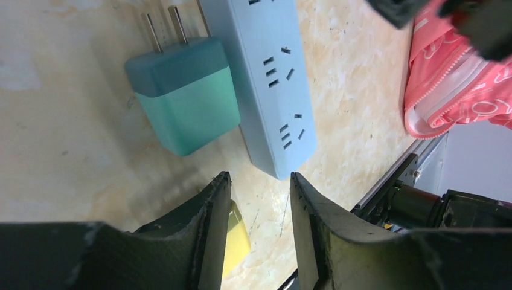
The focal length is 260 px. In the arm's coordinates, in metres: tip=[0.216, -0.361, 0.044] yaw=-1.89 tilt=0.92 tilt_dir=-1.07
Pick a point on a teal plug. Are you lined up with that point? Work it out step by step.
Teal plug: at (178, 75)
Spot straight below the gripper: (227, 164)
Gap right in the picture: about -0.044 m
Gap up in the picture: about 0.057 m
Picture right, in the arm's axes = (cos(yaw), sin(yaw)) = (cos(-1.89), sin(-1.89)) = (-0.314, -0.949)
Picture up, in the arm's axes = (-sin(yaw), cos(yaw)) = (0.949, -0.314)
Move = gap right * picture right + gap up * picture up = -0.044 * (-0.314, -0.949) + 0.057 * (0.949, -0.314) = (0.068, 0.024) m
Goal = tip + move = (0.216, -0.361) + (0.068, 0.024) = (0.284, -0.337) m
Distance to move = sqrt(0.068^2 + 0.024^2) = 0.072 m
Lined up (within 0.02 m)? 0.072 >= 0.02, so no
